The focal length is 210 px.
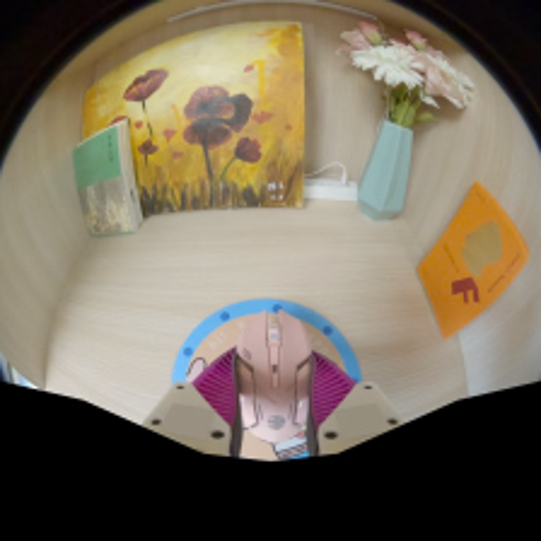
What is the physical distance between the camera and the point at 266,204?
1.248ft

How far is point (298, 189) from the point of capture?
0.361 m

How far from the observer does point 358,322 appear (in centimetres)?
24.9

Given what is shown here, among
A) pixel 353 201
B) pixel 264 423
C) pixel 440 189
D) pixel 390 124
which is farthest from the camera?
pixel 353 201

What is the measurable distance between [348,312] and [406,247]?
0.647 feet

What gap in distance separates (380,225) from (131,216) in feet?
1.634

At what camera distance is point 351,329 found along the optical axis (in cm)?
24.3

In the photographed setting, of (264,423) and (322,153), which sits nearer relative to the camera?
(264,423)

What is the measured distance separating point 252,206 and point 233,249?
10.6 cm

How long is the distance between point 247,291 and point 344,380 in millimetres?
196

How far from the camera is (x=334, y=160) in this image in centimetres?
40.0

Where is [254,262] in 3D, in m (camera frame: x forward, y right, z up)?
(0.314, -0.024, 0.012)

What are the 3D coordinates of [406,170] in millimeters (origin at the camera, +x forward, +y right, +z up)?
(280, 237, 174)

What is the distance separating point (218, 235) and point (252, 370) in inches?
10.62

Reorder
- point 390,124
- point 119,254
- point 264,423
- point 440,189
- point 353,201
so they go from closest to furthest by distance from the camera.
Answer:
point 264,423 → point 390,124 → point 440,189 → point 119,254 → point 353,201

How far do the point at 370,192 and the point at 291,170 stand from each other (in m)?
0.149

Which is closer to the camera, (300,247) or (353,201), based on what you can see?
(300,247)

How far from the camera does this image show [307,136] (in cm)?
36.4

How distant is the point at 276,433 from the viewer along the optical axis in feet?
0.396

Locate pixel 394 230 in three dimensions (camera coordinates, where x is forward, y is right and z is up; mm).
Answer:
(364, 247, 78)

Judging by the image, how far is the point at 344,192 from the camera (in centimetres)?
40.8

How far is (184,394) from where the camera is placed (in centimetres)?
8.7
